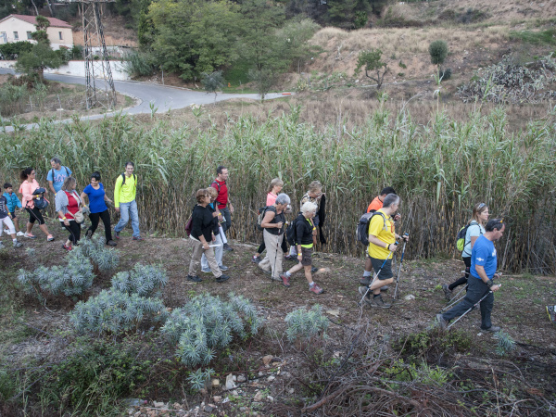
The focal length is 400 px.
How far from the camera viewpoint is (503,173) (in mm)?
6529

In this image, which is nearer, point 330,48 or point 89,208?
point 89,208

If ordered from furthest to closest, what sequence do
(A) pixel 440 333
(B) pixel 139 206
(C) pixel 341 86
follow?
(C) pixel 341 86 → (B) pixel 139 206 → (A) pixel 440 333

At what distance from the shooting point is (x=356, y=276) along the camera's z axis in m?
6.09

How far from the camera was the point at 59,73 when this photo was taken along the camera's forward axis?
38.6m

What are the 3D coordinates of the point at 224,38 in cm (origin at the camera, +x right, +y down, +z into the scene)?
(-454, -1455, 3457)

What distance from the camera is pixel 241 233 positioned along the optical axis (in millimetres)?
7825

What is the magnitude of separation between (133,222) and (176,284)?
204 centimetres

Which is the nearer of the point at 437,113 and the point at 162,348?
the point at 162,348

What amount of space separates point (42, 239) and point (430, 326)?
23.0ft

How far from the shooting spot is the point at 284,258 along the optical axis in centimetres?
665

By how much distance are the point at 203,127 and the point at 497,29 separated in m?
27.9

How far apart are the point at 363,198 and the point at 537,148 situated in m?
2.91

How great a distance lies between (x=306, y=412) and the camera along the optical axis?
305 cm

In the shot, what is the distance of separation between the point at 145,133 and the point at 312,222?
503cm

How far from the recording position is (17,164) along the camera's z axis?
30.7 feet

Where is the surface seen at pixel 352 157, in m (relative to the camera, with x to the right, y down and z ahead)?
(1.30, -0.88, 7.01)

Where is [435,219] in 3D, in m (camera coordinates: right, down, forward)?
(2.62, 0.18, 6.63)

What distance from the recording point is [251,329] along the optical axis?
4085mm

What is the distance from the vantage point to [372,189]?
6955 millimetres

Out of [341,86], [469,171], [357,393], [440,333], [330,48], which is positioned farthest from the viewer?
[330,48]

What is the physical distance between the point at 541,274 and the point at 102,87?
33.1m

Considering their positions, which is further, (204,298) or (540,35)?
(540,35)
